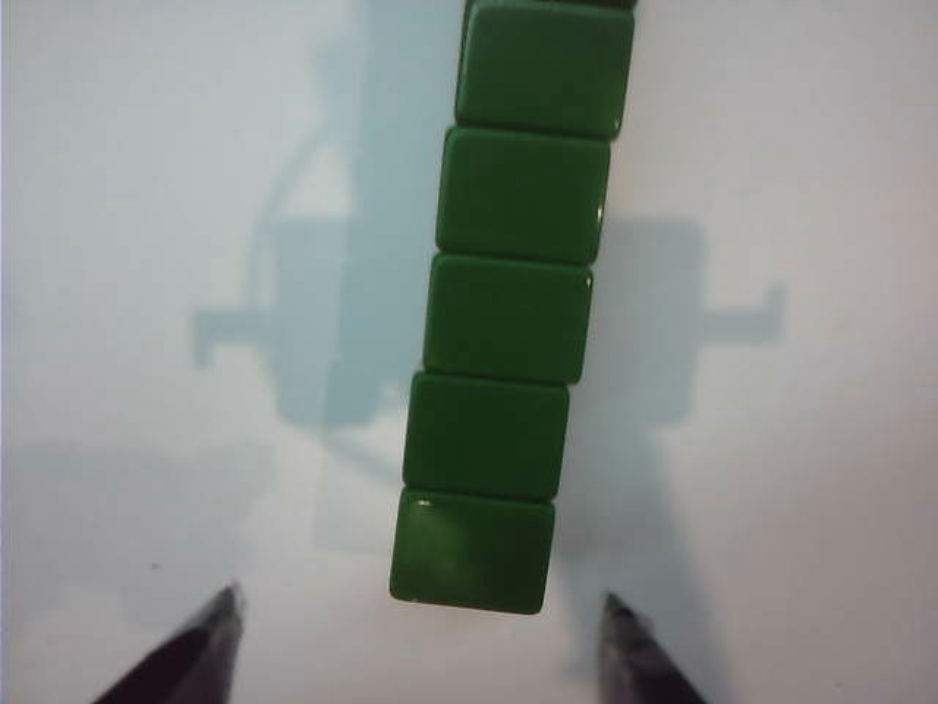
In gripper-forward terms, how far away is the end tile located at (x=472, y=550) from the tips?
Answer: 7.1 cm from the fingertips.
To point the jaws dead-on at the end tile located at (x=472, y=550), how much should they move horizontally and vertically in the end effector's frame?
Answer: It's 0.6 cm to the right and 5.9 cm down in the gripper's frame.
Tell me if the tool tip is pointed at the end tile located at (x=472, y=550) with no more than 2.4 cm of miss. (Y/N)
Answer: N
